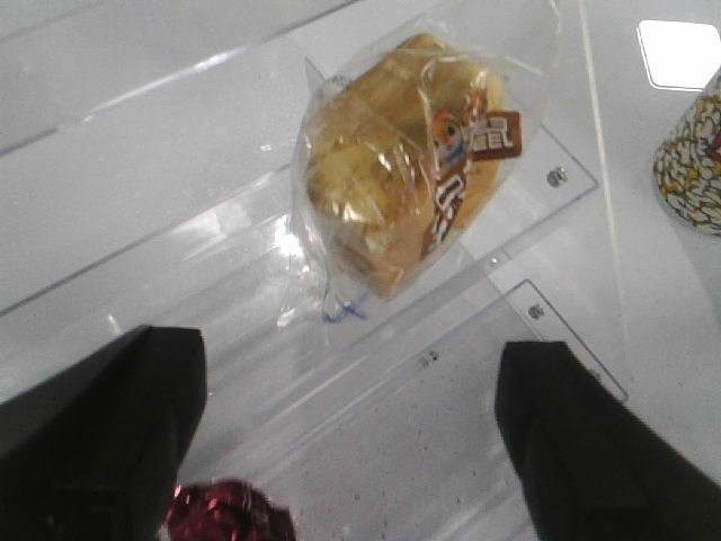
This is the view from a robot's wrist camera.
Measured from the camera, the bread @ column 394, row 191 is 17 centimeters away.
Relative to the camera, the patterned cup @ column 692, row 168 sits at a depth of 35 centimeters.
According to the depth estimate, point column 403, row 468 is 29 centimeters from the camera.
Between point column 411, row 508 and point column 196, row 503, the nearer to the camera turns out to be point column 196, row 503.
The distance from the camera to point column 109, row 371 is 9 centimeters.
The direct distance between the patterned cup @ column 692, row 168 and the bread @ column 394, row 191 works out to 27 centimeters.
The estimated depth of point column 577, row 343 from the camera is 33 centimeters.
